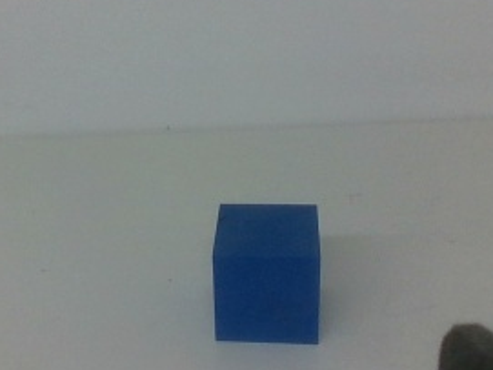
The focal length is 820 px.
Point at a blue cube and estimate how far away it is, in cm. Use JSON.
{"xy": [268, 274], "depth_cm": 38.9}
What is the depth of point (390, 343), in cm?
40.4
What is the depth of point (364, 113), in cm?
64.3
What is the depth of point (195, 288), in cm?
45.9
